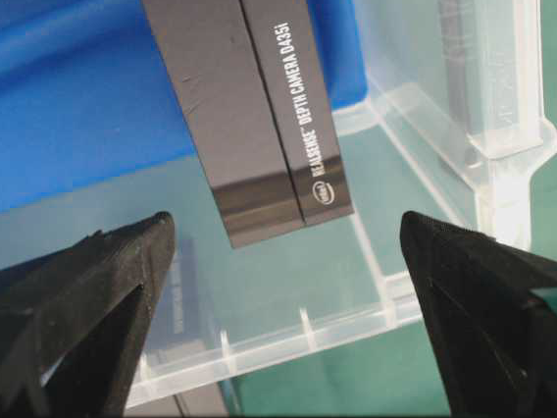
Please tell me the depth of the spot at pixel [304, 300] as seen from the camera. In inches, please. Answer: 9.3 inches.
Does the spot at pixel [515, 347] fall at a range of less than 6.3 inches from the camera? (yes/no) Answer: Yes.
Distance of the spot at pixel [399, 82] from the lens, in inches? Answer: 11.3 inches.
